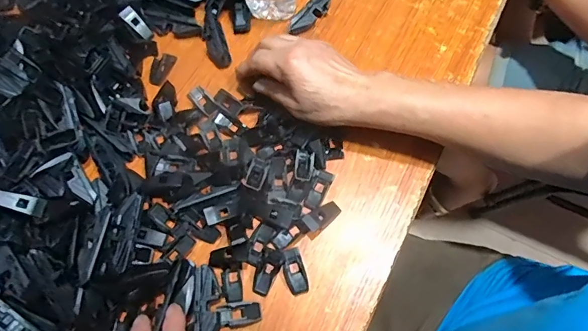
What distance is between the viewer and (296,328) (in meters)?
0.361

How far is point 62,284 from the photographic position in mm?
366

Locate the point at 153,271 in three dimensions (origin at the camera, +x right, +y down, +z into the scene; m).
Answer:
(-0.128, 0.097, 0.369)

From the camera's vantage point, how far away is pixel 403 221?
39.1cm

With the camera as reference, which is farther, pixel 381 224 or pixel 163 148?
pixel 163 148

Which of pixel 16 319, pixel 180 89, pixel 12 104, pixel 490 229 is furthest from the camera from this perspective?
pixel 490 229

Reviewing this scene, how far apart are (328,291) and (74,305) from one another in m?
0.229

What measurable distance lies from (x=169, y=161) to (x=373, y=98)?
0.216m

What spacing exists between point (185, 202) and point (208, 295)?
92 millimetres

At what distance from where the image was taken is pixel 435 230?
96.0cm

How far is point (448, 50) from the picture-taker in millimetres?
460

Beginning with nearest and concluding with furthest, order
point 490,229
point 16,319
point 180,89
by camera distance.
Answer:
point 16,319 → point 180,89 → point 490,229

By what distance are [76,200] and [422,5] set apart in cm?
44.0

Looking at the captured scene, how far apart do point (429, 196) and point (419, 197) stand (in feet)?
1.849

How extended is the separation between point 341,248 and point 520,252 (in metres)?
0.753

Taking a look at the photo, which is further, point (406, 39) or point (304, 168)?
point (406, 39)

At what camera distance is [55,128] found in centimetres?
40.3

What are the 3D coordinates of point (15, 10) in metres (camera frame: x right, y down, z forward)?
(-0.358, -0.199, 0.519)

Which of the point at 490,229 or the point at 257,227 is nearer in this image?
the point at 257,227

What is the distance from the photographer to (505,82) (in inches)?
21.11

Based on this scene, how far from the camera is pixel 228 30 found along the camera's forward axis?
0.492 m

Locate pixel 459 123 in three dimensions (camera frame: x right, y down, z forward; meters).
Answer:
(0.142, -0.036, 0.347)

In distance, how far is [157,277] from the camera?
0.367 metres
